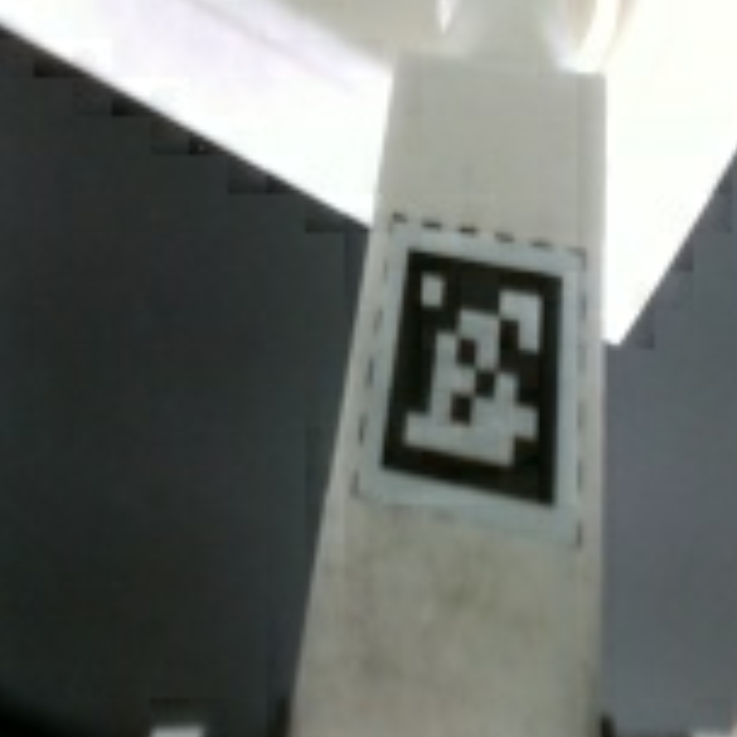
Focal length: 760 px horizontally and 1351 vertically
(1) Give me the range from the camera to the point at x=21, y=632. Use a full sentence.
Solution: In camera coordinates, the point at x=21, y=632 has a depth of 0.375 meters.
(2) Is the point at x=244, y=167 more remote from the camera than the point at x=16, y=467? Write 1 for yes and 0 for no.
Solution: 0
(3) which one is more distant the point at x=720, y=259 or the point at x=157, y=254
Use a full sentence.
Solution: Looking at the point at x=720, y=259 and the point at x=157, y=254, the one further back is the point at x=157, y=254.
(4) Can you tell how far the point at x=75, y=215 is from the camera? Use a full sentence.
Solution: Looking through the camera, the point at x=75, y=215 is about 0.231 meters away.
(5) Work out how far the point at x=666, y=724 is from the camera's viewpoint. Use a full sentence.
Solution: The estimated depth of the point at x=666, y=724 from the camera is 0.333 meters.
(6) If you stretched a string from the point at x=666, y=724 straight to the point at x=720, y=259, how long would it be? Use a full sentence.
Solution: The straight-line distance between the point at x=666, y=724 and the point at x=720, y=259 is 0.171 meters.
